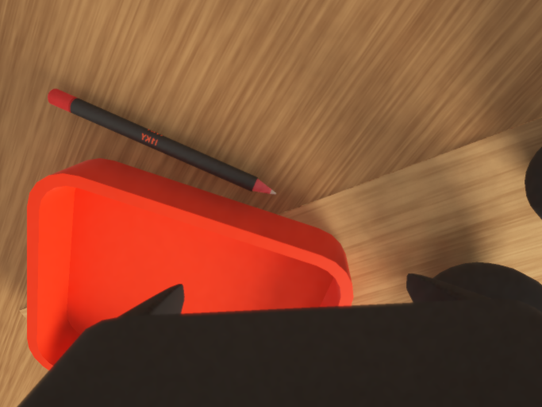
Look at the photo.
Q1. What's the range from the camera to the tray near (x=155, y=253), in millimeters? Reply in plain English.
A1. The tray near (x=155, y=253) appears at a camera distance of 197 millimeters.

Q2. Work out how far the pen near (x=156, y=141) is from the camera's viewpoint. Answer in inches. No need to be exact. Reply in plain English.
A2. The pen near (x=156, y=141) lies at roughly 7 inches from the camera.

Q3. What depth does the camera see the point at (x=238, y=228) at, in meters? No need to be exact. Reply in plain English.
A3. The point at (x=238, y=228) lies at roughly 0.15 meters from the camera.

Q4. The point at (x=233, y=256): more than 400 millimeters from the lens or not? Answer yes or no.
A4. no

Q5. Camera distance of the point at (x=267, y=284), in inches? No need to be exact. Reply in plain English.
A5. From where the picture was taken, the point at (x=267, y=284) is about 8 inches away.

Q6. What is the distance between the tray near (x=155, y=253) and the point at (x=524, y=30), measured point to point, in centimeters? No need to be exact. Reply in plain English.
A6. As the crow flies, the tray near (x=155, y=253) to the point at (x=524, y=30) is 22 centimeters.

